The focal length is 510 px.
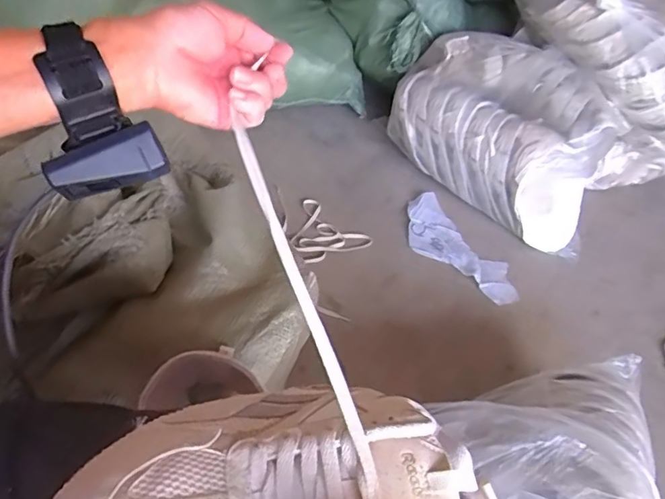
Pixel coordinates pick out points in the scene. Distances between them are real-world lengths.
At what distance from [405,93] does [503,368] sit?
2.054 ft

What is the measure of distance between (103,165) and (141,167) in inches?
0.86

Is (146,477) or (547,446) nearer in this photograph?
(146,477)

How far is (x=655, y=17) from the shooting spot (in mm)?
865

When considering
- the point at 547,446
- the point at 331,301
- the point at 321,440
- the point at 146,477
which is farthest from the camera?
the point at 331,301

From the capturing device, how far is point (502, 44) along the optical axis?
1003mm

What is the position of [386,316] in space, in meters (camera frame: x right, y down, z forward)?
(0.092, 0.114, 0.869)

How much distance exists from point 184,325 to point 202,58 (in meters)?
0.32

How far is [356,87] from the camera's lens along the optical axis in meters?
1.31

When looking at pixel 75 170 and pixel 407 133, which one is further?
pixel 407 133

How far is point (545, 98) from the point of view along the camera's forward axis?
3.056ft

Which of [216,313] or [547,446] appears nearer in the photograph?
[547,446]

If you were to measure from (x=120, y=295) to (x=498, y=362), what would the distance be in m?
0.57

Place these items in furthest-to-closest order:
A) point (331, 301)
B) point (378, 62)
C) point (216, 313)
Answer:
point (378, 62), point (331, 301), point (216, 313)

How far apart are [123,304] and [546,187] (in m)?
0.78

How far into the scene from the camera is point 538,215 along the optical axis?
3.304ft

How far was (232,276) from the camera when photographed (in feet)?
2.08

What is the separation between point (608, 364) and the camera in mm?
680

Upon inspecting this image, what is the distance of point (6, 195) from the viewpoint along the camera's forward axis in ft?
2.11

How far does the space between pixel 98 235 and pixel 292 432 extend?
39.8 centimetres

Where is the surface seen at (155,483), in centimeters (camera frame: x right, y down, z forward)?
(-8.1, 10.7, 23.4)

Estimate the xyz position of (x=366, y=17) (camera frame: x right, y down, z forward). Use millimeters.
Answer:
(83, -574, 1269)

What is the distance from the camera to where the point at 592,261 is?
1.00 m
